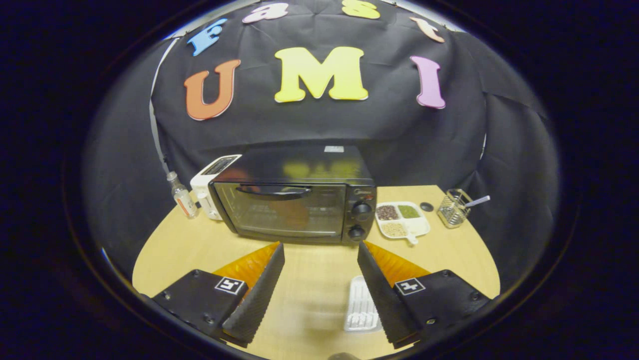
Could you estimate how far pixel (x=407, y=265) is from the camera in cm? Answer in a sentence.
The estimated depth of pixel (x=407, y=265) from the camera is 9.1 centimetres.
Could you estimate how far pixel (x=313, y=225) is from the camera in cm? Answer in a sentence.
The estimated depth of pixel (x=313, y=225) from the camera is 32.4 centimetres.
Could you estimate how far pixel (x=219, y=140) is from the camera in cm? Answer in a sentence.
The estimated depth of pixel (x=219, y=140) from the camera is 57.1 centimetres.
Could you estimate how far pixel (x=303, y=135) is from the camera in cm? Answer in a sentence.
The estimated depth of pixel (x=303, y=135) from the camera is 60.0 centimetres.
Could you estimate how far pixel (x=449, y=222) is from the camera in cm? Answer in a sentence.
The estimated depth of pixel (x=449, y=222) from the camera is 37.2 centimetres.
Could you estimate how far pixel (x=232, y=235) is from the camera in cm? Answer in a sentence.
The estimated depth of pixel (x=232, y=235) from the camera is 39.4 centimetres.
What's the depth to pixel (x=332, y=159) in cm? Tell me briefly.
By my estimate, pixel (x=332, y=159) is 37.2 centimetres from the camera.
Give the 3D distance separating pixel (x=313, y=225) and pixel (x=219, y=140). (in cm) Tell me briefly.
Pixel (x=313, y=225) and pixel (x=219, y=140) sit about 58.8 centimetres from each other.
